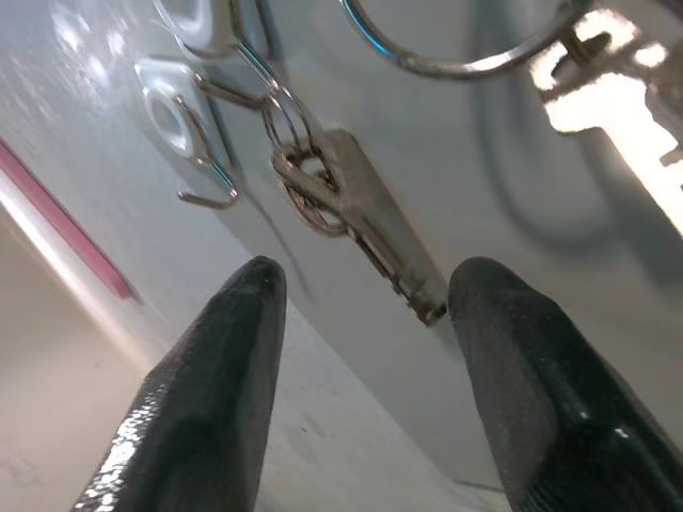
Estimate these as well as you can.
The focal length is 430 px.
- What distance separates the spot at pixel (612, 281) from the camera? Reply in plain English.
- In camera coordinates, the spot at pixel (612, 281) has a depth of 3.3 inches.
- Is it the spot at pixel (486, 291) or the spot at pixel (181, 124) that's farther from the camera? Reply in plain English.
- Of the spot at pixel (486, 291) and the spot at pixel (181, 124), the one sitting further away is the spot at pixel (181, 124).
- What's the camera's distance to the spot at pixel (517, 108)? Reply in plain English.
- The distance between the lens and the spot at pixel (517, 108) is 3.1 inches.
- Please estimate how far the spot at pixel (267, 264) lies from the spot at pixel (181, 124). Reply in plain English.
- Straight-line distance, the spot at pixel (267, 264) to the spot at pixel (181, 124): 3.4 inches.
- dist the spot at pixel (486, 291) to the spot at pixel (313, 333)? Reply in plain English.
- Measured in 3D, the distance from the spot at pixel (486, 291) to the spot at pixel (313, 333) is 5.2 inches.
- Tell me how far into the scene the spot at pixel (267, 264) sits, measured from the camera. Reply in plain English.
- The z-distance from the camera to the spot at pixel (267, 264) is 3.8 inches.
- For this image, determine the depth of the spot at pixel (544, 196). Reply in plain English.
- In this image, the depth of the spot at pixel (544, 196) is roughly 3.3 inches.
